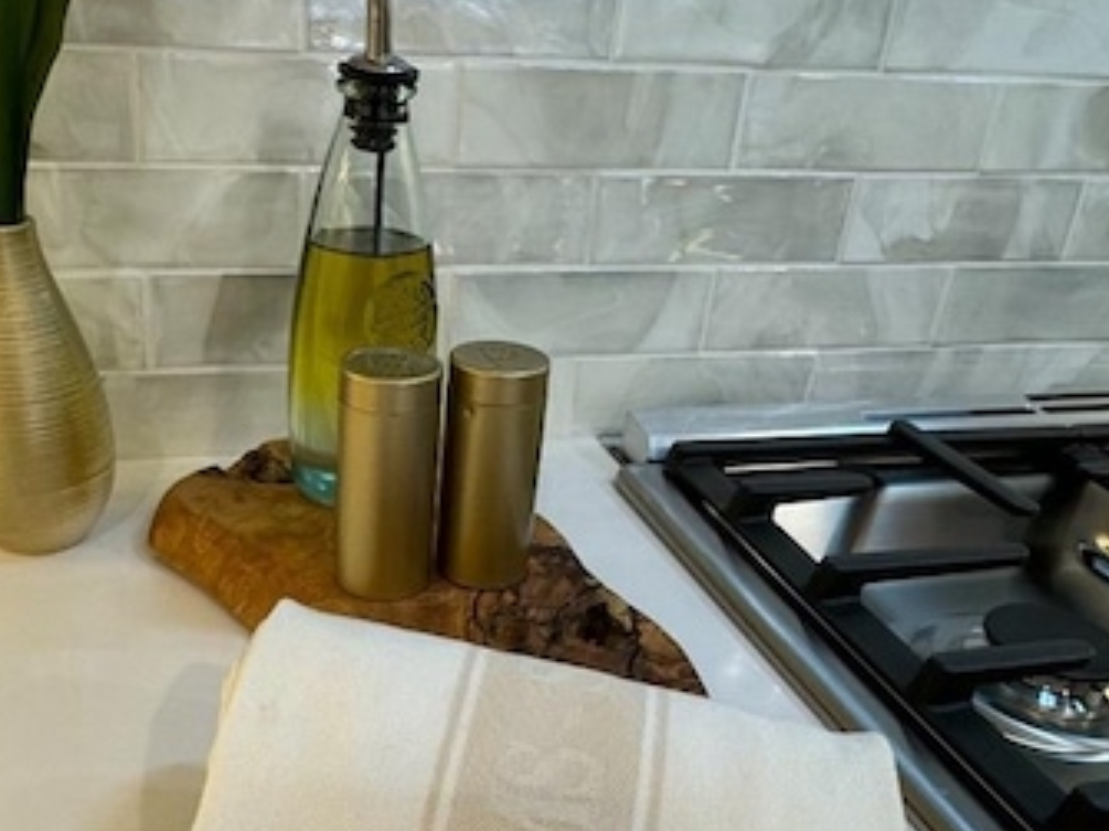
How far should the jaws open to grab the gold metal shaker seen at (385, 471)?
I'd estimate 4.0 cm.
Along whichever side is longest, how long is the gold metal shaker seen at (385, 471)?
Somewhere around 10.5 cm.
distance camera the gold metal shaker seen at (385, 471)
60.8 cm.
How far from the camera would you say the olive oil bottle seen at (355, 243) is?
Looks like 67.6 cm.
